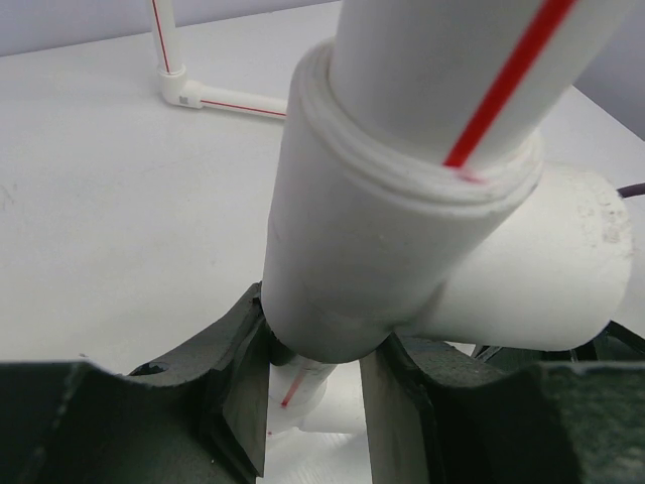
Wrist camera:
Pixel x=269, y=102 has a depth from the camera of 49.7 centimeters.
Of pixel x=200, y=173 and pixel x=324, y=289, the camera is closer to pixel x=324, y=289.
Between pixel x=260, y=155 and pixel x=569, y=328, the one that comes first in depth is pixel x=569, y=328.
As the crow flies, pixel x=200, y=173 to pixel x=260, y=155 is 7.4 centimeters.
